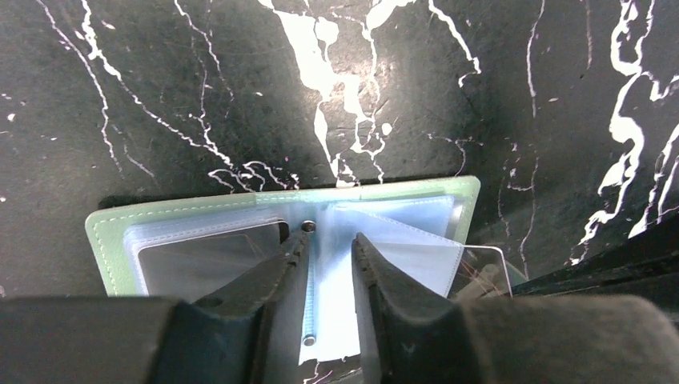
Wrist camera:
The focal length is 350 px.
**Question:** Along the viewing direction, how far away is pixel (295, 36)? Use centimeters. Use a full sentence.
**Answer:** The distance between the lens and pixel (295, 36) is 11.4 cm.

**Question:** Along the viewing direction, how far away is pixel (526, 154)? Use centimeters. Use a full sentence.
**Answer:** The distance between the lens and pixel (526, 154) is 16.4 cm.

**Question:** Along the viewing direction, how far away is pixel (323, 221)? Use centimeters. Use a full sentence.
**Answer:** The distance between the lens and pixel (323, 221) is 14.7 cm.

